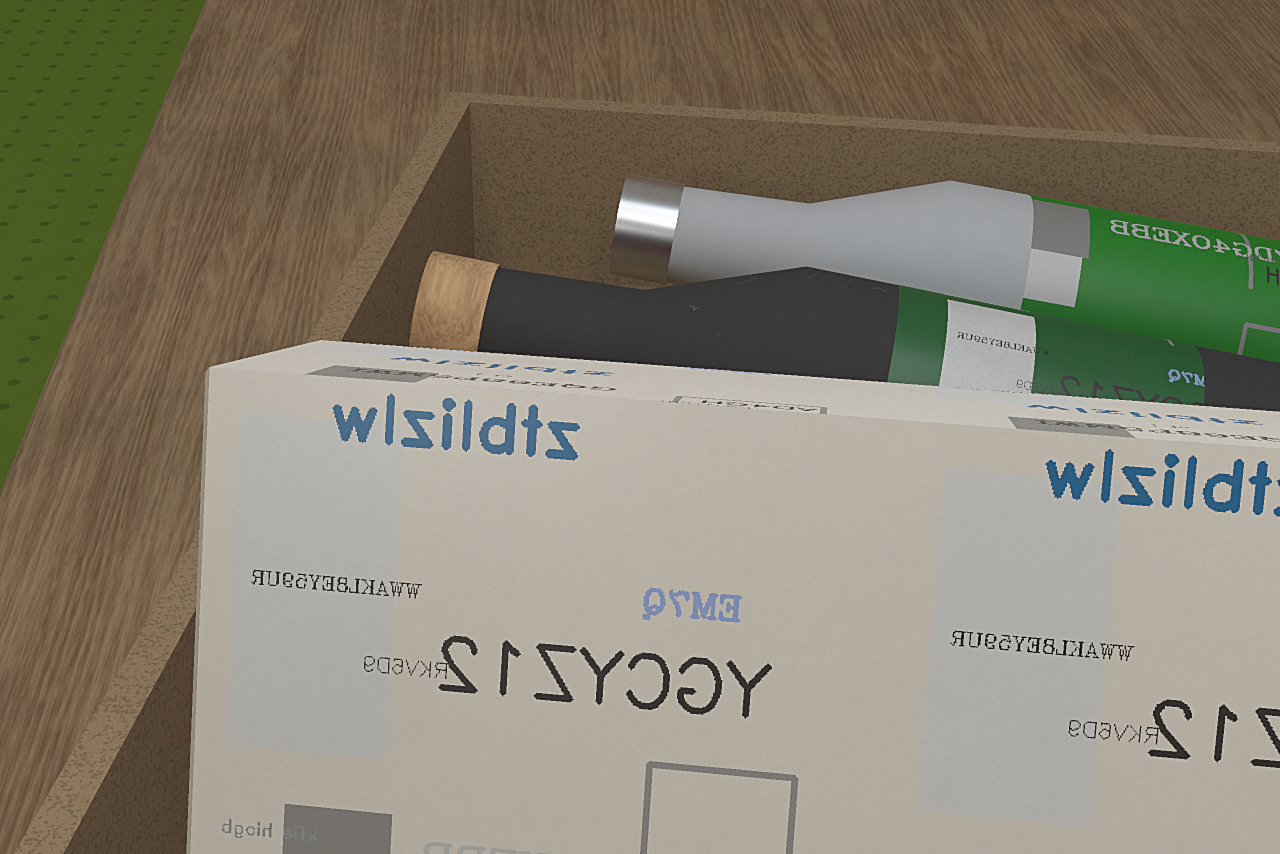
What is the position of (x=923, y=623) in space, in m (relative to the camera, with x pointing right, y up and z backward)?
(0.036, -0.025, -0.249)

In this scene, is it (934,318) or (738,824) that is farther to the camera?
(934,318)

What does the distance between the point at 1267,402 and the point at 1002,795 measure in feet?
0.803

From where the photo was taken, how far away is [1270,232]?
0.641 m

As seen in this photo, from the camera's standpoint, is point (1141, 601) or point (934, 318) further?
point (934, 318)

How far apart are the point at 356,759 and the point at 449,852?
1.8 cm

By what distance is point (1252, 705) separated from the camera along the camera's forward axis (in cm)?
24.6

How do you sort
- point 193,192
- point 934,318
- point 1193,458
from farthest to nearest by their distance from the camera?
1. point 193,192
2. point 934,318
3. point 1193,458

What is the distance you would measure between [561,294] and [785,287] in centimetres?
5.5

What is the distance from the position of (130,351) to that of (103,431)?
0.171 feet

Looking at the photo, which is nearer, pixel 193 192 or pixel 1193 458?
pixel 1193 458

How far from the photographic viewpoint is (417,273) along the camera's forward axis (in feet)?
1.946

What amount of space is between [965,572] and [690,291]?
0.242m

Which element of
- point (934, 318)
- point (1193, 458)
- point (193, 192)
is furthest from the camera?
point (193, 192)

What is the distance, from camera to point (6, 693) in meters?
0.501

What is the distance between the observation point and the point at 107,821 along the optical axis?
1.199ft

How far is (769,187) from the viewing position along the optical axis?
655 mm

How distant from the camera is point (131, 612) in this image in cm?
53.1

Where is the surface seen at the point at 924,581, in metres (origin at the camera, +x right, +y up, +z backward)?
(0.036, -0.020, -0.249)

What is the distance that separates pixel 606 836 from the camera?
25.7cm

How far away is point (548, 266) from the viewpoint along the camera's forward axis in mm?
680

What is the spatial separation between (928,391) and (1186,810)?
7.3 cm

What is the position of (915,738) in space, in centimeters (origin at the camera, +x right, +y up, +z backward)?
(3.5, -4.0, -25.1)
